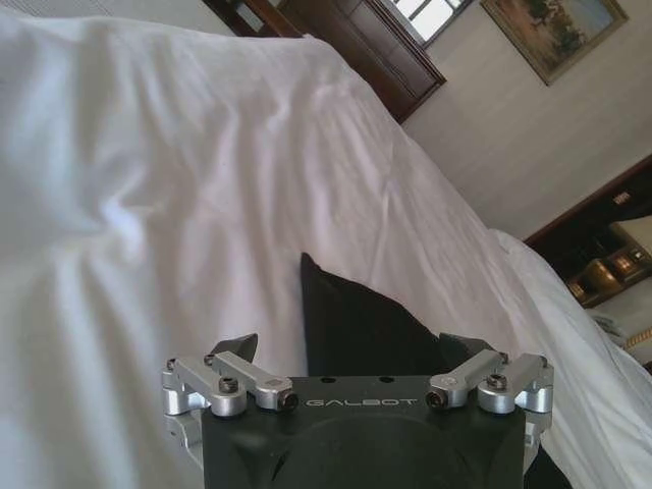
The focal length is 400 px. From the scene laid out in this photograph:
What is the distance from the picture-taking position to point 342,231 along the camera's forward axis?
44.9 centimetres

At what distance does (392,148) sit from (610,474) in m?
0.741

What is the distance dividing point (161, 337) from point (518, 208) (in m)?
3.746

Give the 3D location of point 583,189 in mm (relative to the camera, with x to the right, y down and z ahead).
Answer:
(2142, -499, 3346)

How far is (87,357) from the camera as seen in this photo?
0.554 ft

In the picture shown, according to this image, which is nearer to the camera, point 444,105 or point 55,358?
point 55,358

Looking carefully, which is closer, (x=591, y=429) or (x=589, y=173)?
(x=591, y=429)

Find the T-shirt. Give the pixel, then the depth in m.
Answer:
(356, 330), 0.334 m

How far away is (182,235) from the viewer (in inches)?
10.22

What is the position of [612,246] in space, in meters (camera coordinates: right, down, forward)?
(2.224, -0.025, 3.110)

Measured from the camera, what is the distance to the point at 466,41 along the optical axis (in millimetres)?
3012

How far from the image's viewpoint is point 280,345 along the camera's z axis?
0.264 meters

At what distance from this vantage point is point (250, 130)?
437 millimetres

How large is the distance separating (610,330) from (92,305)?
2.450m

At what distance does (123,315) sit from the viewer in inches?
7.63

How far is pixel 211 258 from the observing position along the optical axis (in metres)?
0.267

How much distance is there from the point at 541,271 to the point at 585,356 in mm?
436

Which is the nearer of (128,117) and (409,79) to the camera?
(128,117)
